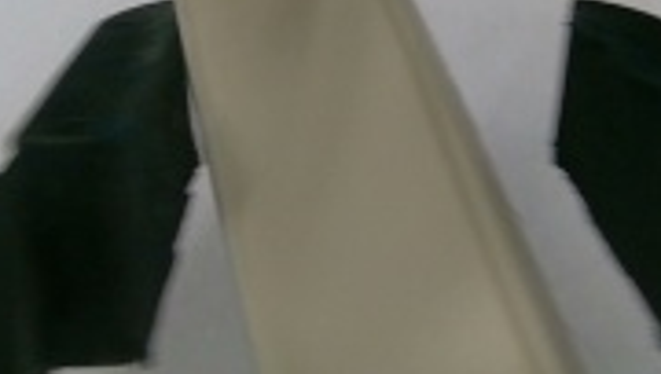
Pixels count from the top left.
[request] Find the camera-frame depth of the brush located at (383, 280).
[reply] It's roughly 8.8 cm from the lens.
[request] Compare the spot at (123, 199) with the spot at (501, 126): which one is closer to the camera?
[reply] Closer: the spot at (123, 199)
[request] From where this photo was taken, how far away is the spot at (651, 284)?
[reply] It's about 9.3 cm away.
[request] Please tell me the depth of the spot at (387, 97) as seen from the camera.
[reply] The camera is 10.1 cm from the spot at (387, 97).
